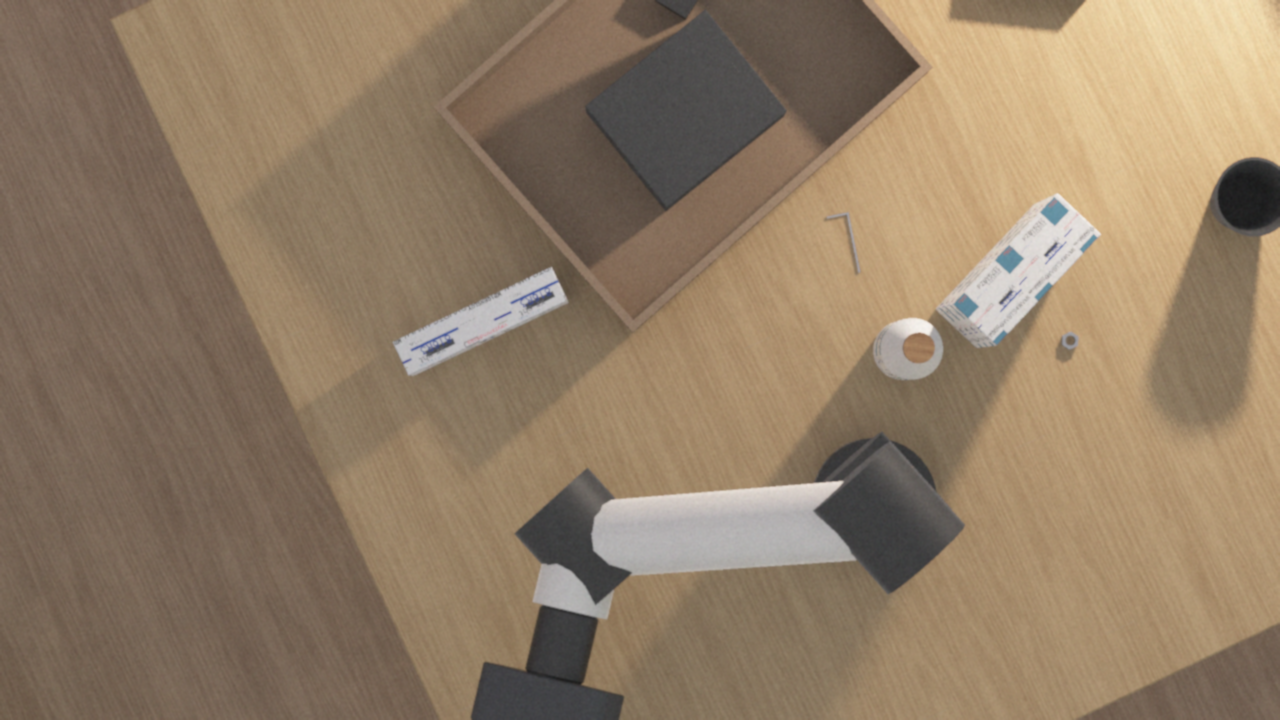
- distance from the cup located at (1248, 197) to the bottle located at (908, 349): 46 centimeters
- the cup located at (1248, 197) depth value: 391 centimeters
- pixel (873, 469) camera range: 351 centimeters
- pixel (694, 502) ↔ the box located at (480, 322) distance: 33 centimeters
- the box located at (480, 322) distance to camera: 383 centimeters
- measured depth of the bottle located at (908, 349): 369 centimeters
